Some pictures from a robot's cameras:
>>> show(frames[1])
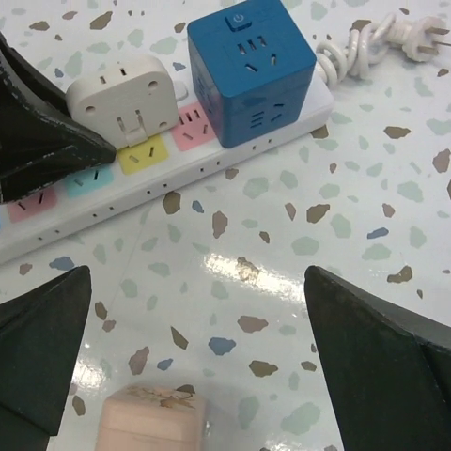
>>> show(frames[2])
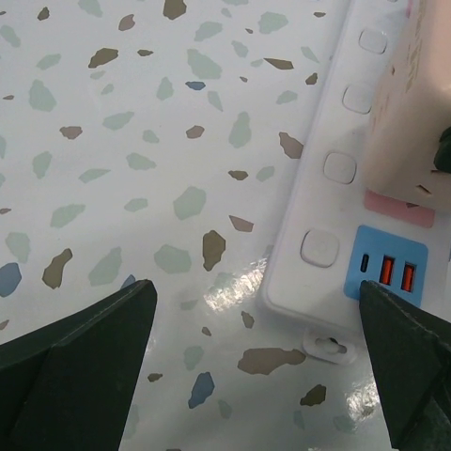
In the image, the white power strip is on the right.
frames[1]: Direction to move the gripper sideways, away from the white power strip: right.
